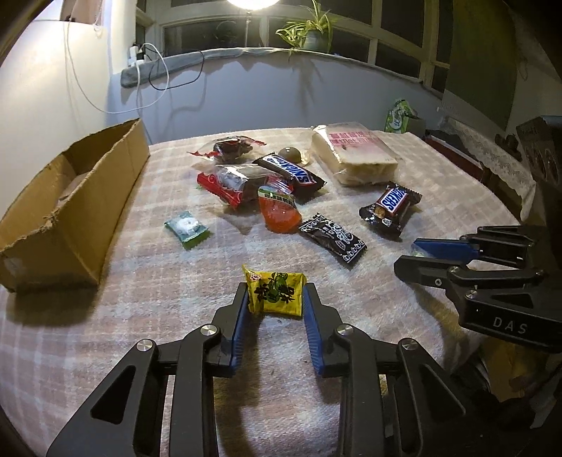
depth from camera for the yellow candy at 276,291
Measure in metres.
0.119 metres.
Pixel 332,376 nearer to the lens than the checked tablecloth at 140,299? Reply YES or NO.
YES.
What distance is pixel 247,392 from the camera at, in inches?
3.3 inches.
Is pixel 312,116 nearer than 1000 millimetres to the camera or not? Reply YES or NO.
YES.
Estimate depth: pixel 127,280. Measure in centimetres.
12.7 centimetres.
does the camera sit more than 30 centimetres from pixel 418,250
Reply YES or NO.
NO.
